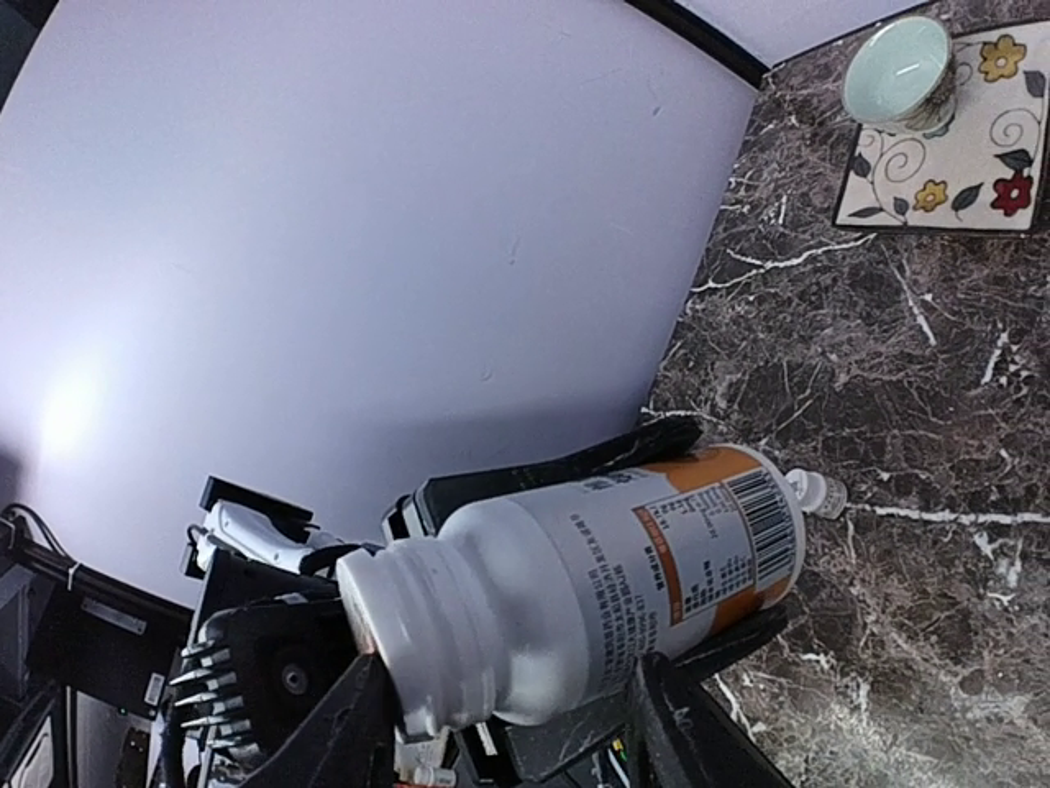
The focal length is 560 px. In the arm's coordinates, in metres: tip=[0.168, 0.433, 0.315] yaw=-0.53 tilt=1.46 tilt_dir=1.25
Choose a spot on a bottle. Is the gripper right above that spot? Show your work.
Bottle: at (519, 614)
Going straight down, the gripper lands at: (512, 680)
Error right in the image ≈ 0.009 m
Error up in the image ≈ 0.009 m
Image right, in the arm's axes = (cos(yaw), sin(yaw)) = (cos(-0.53), sin(-0.53)) = (0.863, -0.506)
Image up, in the arm's axes = (-sin(yaw), cos(yaw)) = (0.506, 0.863)
Move = error right × image right + error up × image up = 0.009 × (0.863, -0.506) + 0.009 × (0.506, 0.863) = (0.012, 0.003) m
Target = tip + move = (0.168, 0.433) + (0.012, 0.003) = (0.180, 0.436) m
Length of the move = √(0.012² + 0.003²) = 0.012 m
Lined up (within 0.02 m)? 0.012 < 0.02, so yes
